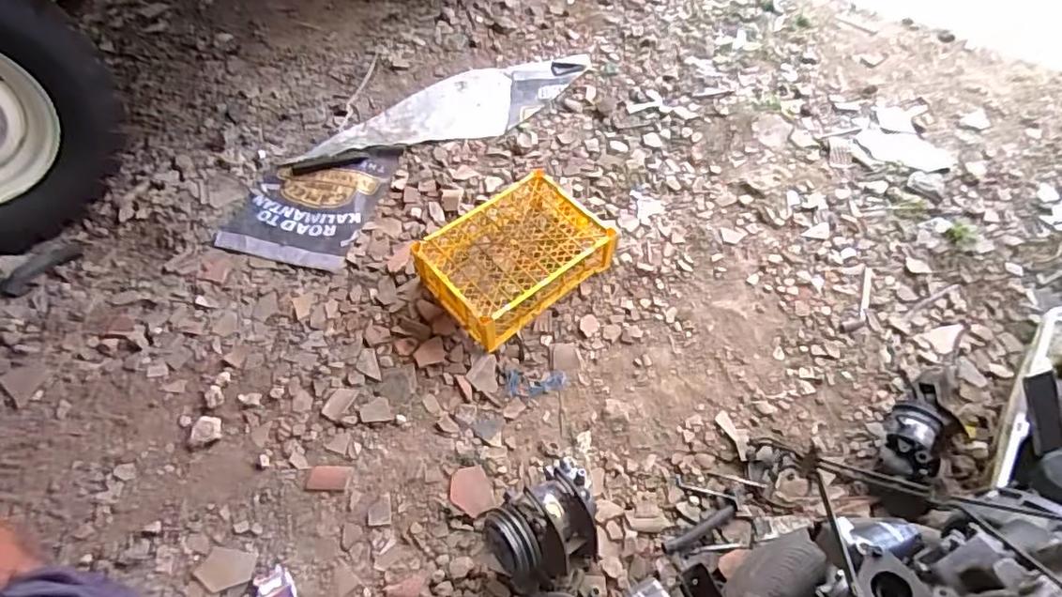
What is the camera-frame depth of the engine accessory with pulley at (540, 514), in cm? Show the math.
Edge pixels: (488, 550), (587, 477)
True size across the view ≈ 23.9 cm
Apparent size = sqrt((587 - 488)^2 + (550 - 477)^2) = 123 px
Focal length ≈ 580 px
Distance from the camera = focal length * true size / apparent size = 580 * 23.9 / 123 = 112.7 cm
